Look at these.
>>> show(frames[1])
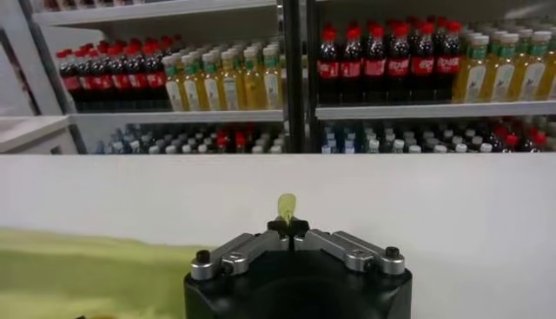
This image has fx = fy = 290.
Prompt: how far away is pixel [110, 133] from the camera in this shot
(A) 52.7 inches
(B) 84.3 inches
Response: A

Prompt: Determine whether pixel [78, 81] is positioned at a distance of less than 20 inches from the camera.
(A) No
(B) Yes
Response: A

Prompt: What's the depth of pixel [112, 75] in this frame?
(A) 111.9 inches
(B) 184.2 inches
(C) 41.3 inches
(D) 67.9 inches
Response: C

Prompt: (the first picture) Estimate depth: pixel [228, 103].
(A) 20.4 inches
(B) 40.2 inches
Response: B

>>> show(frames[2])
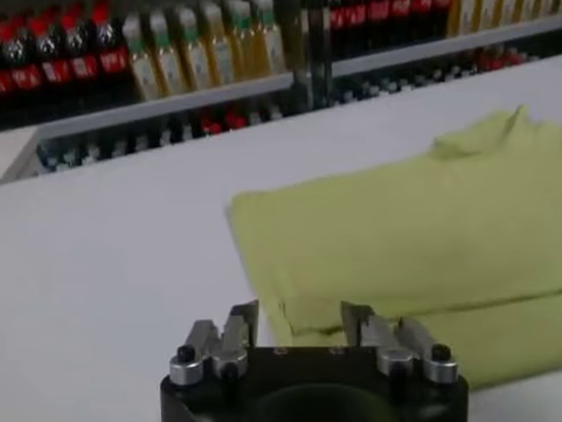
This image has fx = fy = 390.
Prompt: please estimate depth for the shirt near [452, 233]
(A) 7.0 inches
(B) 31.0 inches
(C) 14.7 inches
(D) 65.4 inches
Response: C

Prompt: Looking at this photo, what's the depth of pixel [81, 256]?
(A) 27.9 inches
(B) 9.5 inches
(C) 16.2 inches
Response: C

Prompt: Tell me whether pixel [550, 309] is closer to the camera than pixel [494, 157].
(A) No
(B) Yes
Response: B

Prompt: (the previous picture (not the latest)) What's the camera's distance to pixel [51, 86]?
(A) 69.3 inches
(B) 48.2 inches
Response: A

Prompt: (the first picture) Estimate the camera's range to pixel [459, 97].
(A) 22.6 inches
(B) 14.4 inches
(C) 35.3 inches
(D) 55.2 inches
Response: C

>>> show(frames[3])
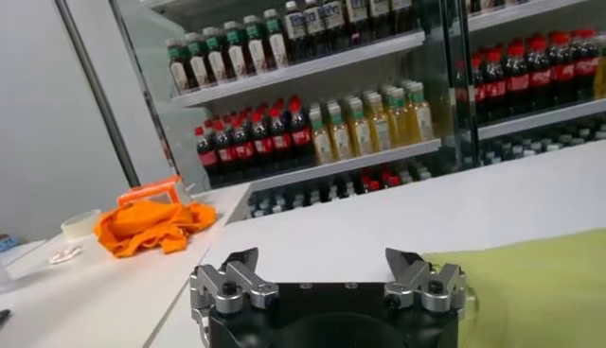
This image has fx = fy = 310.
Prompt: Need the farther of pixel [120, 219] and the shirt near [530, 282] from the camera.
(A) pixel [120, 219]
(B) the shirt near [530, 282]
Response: A

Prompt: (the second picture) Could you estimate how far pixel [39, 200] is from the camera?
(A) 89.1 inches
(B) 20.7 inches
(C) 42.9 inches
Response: B

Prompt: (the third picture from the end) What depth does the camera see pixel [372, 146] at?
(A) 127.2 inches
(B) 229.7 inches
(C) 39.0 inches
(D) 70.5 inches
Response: C

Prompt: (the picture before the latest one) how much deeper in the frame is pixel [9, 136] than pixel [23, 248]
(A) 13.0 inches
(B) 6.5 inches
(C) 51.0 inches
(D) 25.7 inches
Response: A

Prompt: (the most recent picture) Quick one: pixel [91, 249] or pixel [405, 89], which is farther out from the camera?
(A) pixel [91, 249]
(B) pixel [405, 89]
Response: B

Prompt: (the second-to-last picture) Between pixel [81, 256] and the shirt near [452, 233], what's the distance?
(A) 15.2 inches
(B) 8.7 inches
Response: A

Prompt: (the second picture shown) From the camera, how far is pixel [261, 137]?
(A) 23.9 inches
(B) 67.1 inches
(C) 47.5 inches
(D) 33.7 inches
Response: A

